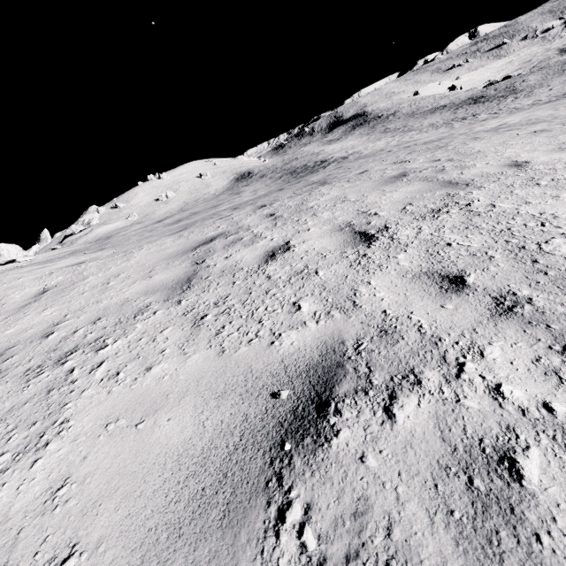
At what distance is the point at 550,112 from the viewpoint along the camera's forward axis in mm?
12547

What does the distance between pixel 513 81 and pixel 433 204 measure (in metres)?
87.2

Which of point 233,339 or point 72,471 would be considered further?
point 233,339

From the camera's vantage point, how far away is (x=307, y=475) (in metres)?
1.11

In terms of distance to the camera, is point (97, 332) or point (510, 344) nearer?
point (510, 344)

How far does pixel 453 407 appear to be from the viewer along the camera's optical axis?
1.21 metres

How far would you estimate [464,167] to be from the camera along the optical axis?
17.0 ft

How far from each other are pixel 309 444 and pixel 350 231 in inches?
110

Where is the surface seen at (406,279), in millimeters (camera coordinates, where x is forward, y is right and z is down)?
(2207, 962, -24)

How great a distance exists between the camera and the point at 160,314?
9.16 feet

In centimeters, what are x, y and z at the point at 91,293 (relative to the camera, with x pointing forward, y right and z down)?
(399, -270, 14)

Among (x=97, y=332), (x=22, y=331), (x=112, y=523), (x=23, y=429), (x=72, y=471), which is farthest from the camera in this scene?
(x=22, y=331)

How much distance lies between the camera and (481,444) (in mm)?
1055

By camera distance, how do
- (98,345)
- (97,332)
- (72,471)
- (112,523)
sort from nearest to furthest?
(112,523)
(72,471)
(98,345)
(97,332)

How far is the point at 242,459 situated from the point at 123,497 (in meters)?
0.54

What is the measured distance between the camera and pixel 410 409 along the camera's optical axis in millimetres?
1244

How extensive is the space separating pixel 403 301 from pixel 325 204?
3657 millimetres

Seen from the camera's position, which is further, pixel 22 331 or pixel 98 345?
pixel 22 331

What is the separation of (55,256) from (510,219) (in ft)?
175

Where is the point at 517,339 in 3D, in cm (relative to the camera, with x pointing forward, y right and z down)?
(144, 119, 28)

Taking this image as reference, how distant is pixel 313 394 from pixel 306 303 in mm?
914

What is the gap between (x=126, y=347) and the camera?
2383 mm

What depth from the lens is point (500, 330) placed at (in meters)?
1.52
